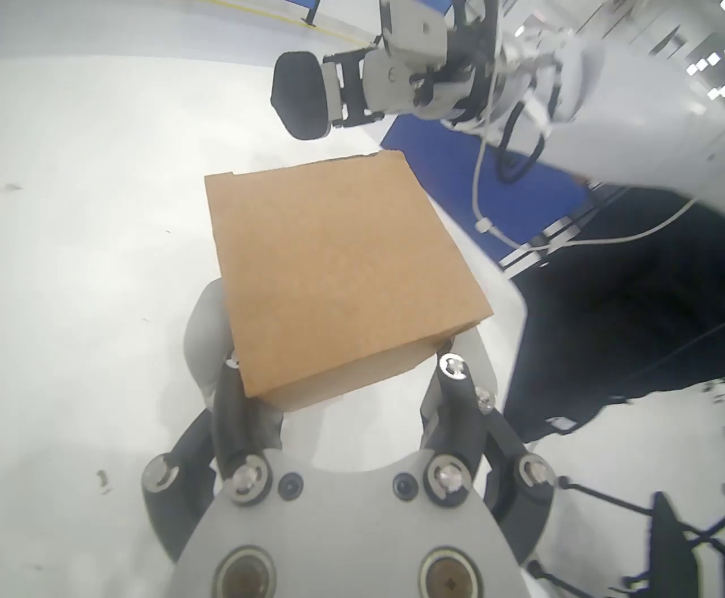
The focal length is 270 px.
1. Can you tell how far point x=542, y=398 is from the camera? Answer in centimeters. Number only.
62.6
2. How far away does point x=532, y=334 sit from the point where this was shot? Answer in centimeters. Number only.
65.0
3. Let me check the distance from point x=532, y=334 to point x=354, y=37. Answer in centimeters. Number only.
441.3
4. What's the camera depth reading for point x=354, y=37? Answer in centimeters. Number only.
332.9
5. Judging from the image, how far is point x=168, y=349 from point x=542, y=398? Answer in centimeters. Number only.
75.8
